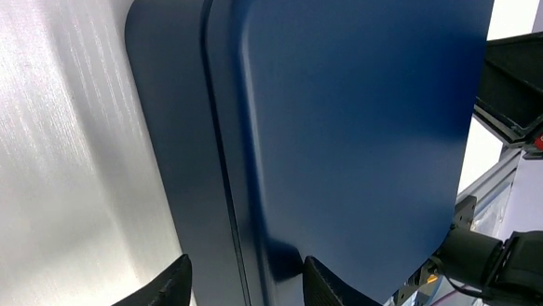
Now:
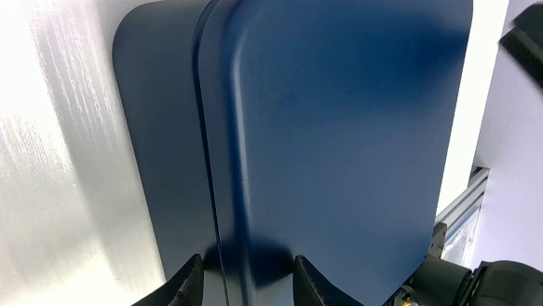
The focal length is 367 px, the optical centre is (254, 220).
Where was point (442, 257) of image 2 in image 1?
[472, 230]
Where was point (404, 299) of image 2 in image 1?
[431, 270]
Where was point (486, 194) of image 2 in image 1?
[519, 170]
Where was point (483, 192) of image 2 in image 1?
[516, 168]
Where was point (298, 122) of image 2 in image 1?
[333, 40]
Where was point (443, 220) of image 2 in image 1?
[473, 193]
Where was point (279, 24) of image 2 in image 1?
out of view
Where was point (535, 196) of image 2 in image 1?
out of view
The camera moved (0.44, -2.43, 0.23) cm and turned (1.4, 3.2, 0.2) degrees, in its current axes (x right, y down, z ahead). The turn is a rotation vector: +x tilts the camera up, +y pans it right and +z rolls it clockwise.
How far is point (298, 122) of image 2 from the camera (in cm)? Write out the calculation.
Match in image 1: (333, 40)
Lens distortion: small
Corrected for the turn = (333, 40) rotated by (-1.4, -3.2, -0.2) degrees = (310, 53)
Parallax in y = 53 - 122 = -69 px
Pixels from centre = 53 - 220 = -167 px
Depth = (focal length * move down - pixels from centre * move ahead) / parallax = (367 * (-2.43) - (-167) * 0.23) / (-69) = (-891.81 - (-38.41)) / (-69) = -853.4 / (-69) = 12.4 cm
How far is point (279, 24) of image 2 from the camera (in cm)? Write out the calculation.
Match in image 1: out of view, so can't triangulate
Depth by eye ≈ 10.1 cm
